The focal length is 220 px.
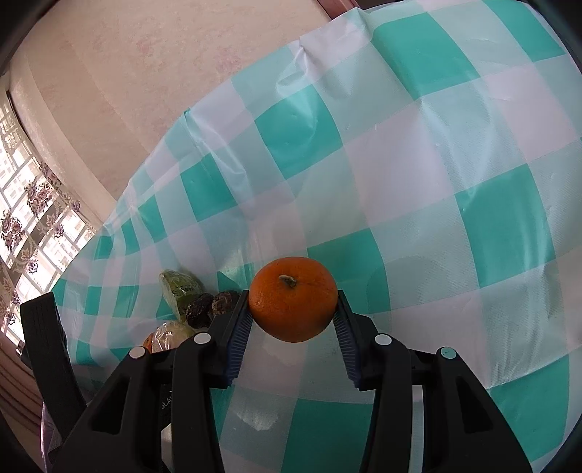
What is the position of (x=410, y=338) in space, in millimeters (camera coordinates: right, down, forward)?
(66, 54, 105)

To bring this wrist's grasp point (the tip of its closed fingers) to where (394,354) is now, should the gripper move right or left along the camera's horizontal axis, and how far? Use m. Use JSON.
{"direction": "right", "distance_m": 0.035}

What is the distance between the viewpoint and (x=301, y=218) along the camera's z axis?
0.172 meters

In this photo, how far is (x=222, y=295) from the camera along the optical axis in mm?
192

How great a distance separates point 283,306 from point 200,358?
0.139 feet

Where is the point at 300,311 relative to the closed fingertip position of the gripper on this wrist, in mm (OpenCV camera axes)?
(2, -6, -35)

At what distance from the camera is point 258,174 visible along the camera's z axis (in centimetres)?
18.0

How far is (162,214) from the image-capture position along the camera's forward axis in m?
0.237

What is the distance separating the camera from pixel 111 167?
1.860 ft

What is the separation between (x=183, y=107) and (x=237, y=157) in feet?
1.831

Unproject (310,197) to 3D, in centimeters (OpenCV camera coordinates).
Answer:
(1.3, -3.2, 16.2)

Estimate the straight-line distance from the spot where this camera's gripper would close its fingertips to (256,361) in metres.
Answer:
0.066

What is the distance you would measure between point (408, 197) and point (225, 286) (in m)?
0.184

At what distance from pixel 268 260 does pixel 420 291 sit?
0.125m

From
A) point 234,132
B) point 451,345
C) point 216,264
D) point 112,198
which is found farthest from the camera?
point 112,198

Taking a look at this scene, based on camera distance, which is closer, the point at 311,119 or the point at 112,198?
the point at 311,119

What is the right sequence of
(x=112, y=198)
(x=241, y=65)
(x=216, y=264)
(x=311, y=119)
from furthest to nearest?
1. (x=112, y=198)
2. (x=241, y=65)
3. (x=216, y=264)
4. (x=311, y=119)

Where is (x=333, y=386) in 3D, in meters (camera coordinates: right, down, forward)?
(0.024, 0.086, 0.110)

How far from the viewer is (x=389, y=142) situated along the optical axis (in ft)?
0.368

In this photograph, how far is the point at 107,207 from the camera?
2.091ft

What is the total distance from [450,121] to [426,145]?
0.85 inches

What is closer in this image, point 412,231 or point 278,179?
point 412,231

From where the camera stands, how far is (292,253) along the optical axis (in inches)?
7.03

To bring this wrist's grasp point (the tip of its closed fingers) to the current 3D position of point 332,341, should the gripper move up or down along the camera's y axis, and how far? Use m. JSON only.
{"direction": "down", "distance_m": 0.028}

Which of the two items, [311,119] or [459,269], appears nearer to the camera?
[459,269]

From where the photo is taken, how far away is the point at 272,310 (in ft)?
0.316

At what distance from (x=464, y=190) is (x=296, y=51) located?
0.145 metres
